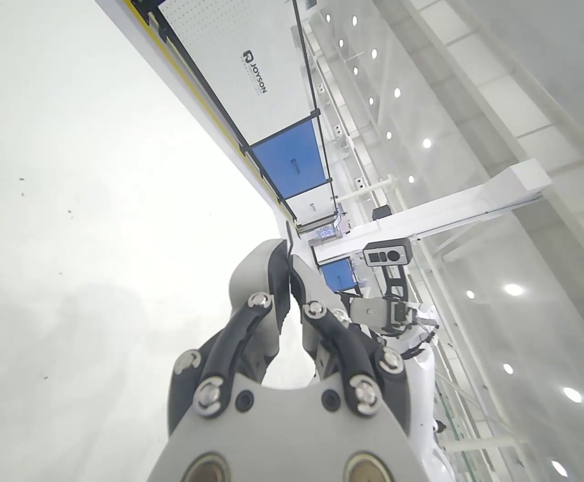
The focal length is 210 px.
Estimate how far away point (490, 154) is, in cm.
274.9
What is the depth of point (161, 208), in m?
0.257
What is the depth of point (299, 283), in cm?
11.1
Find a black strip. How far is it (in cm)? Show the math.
Location: (315, 112)
Opposite edges: (249, 149), (319, 111)
Apparent size = sqrt((319 - 249)^2 + (149 - 111)^2) = 80 px
Physical size ≈ 81.1 cm
Distance = focal length * physical size / apparent size = 210 * 81.1 / 80 = 212.9 cm
